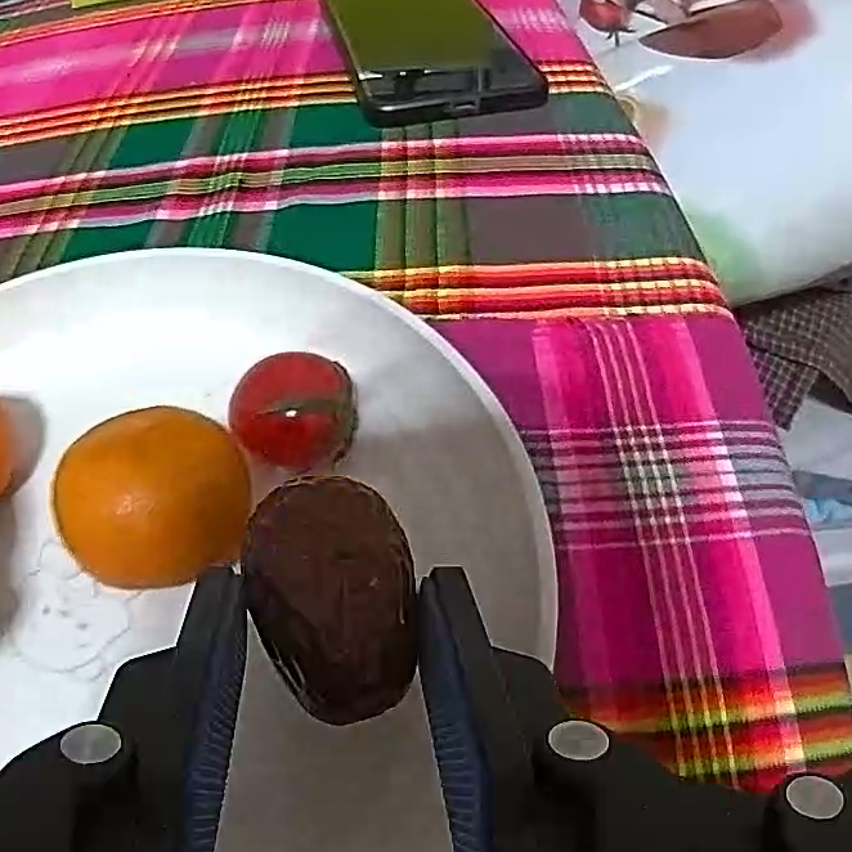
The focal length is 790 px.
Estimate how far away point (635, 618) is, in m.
0.148
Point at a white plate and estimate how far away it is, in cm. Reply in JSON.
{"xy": [72, 327], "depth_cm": 20.7}
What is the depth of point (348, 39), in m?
0.332
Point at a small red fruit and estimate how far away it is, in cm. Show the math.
Pixel: (294, 407)
Endpoints: (228, 413), (357, 413)
Size in the image = 357 - 228 = 129 px
True size: about 2.9 cm
Distance = focal length * true size / size in the image = 790 * 2.9 / 129 = 17.8 cm
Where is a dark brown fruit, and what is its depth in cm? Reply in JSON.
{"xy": [332, 613], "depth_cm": 11.4}
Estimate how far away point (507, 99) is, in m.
0.287
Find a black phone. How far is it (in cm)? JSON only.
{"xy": [433, 50], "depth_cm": 31.3}
